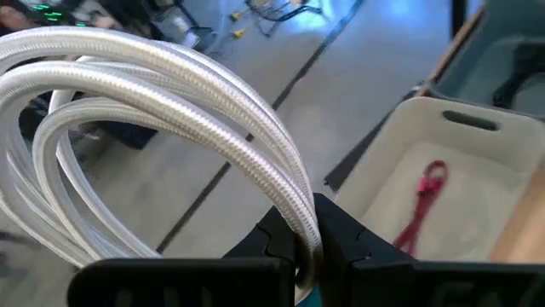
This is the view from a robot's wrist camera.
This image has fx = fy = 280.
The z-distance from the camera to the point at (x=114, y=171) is 2.50 m.
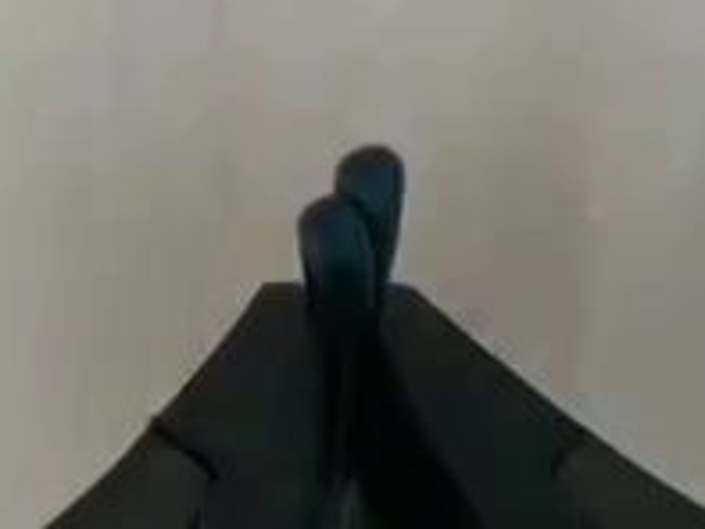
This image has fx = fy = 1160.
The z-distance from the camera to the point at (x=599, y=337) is 0.14 m.
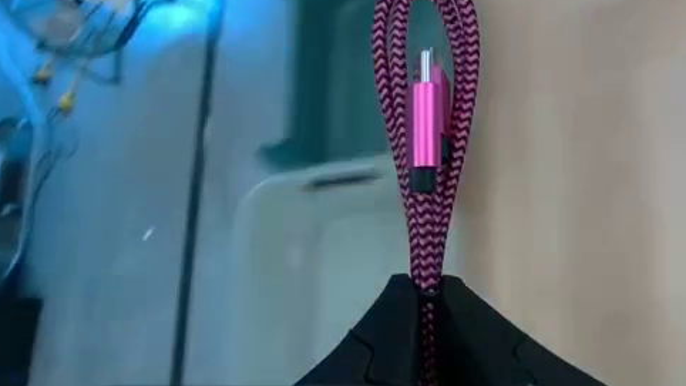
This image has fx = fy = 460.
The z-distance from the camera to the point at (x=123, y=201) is 2.15 m.
